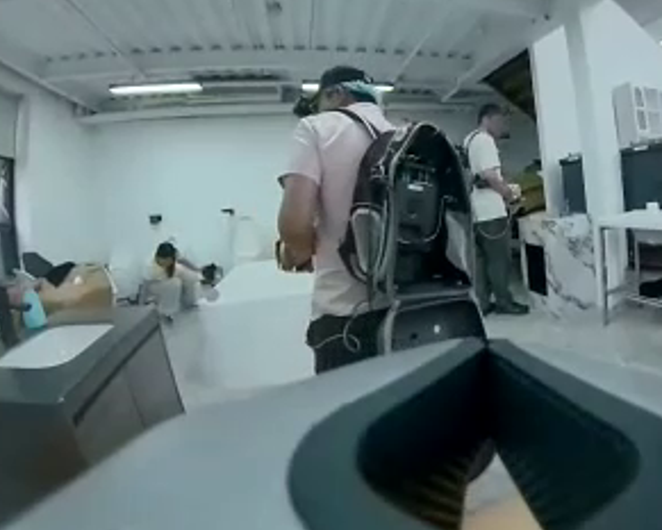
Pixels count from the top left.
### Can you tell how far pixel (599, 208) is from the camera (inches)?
I'd say 81.6 inches.

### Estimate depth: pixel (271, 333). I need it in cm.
Roughly 229.7 centimetres.

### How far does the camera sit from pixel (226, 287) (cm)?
Roughly 271.4 centimetres from the viewpoint.

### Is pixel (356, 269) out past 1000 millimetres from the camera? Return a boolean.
False

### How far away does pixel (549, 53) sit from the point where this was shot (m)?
Its depth is about 2.640 metres.

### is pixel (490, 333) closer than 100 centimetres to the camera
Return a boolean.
False

